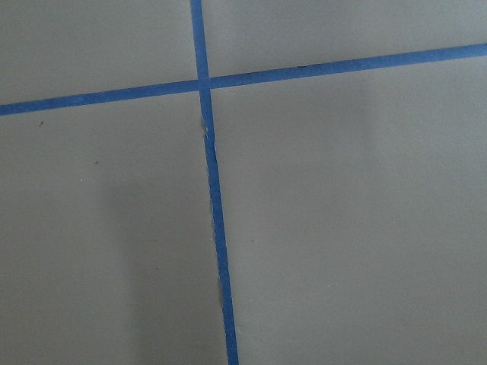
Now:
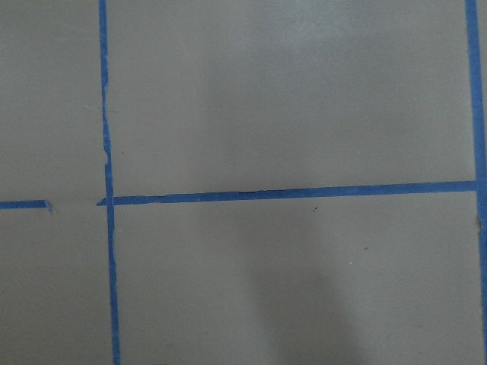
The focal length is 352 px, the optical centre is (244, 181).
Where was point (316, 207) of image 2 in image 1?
[43, 121]
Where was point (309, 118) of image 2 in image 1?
[28, 21]
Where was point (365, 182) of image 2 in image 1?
[90, 89]
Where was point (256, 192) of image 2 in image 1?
out of view
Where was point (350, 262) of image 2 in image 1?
[82, 178]
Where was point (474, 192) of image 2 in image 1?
[197, 92]
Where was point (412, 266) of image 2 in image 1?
[143, 176]
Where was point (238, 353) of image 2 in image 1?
out of view
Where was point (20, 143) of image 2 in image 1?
out of view
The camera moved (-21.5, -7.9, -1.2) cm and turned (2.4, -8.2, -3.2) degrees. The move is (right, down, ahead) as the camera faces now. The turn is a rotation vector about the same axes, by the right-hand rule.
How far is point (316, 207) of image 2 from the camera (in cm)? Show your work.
In image 1: (43, 121)
Lens distortion: small
Without the rotation = (43, 121) rotated by (-2.4, 8.2, 3.2) degrees = (109, 131)
Disparity in x = 109 - 316 = -207 px
Pixels from centre = 109 - 244 = -135 px
Depth = (focal length * move right - pixels from centre * move ahead) / disparity = (352 * (-21.5) - (-135) * (-1.2)) / (-207) = (-7568 - 162) / (-207) = -7730 / (-207) = 37.3 cm
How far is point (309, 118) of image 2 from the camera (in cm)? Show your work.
In image 1: (28, 21)
Lens distortion: small
Without the rotation = (28, 21) rotated by (-2.4, 8.2, 3.2) degrees = (103, 39)
Disparity in x = 103 - 309 = -206 px
Pixels from centre = 103 - 244 = -141 px
Depth = (focal length * move right - pixels from centre * move ahead) / disparity = (352 * (-21.5) - (-141) * (-1.2)) / (-206) = (-7568 - 169.2) / (-206) = -7737.2 / (-206) = 37.6 cm
